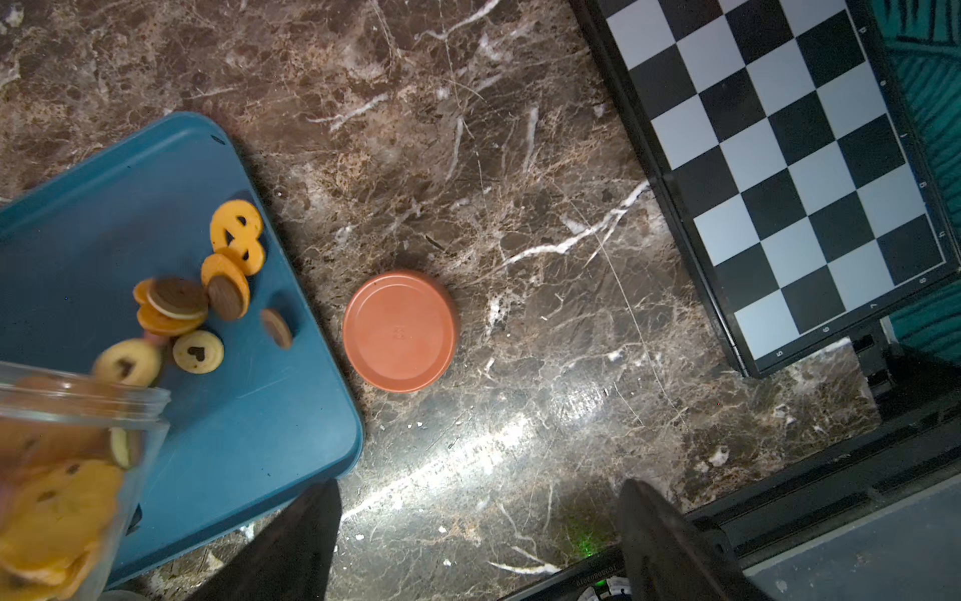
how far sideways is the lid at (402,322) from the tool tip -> left: 5.3 centimeters
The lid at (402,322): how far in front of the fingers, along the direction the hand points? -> 14.3 centimeters
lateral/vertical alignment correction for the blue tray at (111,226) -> left: 27.1 centimeters, up: 2.8 centimeters
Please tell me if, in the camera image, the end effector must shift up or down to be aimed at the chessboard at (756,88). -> up
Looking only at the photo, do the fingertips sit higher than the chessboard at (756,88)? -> no
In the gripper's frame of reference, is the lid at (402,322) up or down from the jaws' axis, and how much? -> down: 2.5 centimeters
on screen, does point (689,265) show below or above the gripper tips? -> above
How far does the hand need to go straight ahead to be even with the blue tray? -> 18.2 centimeters
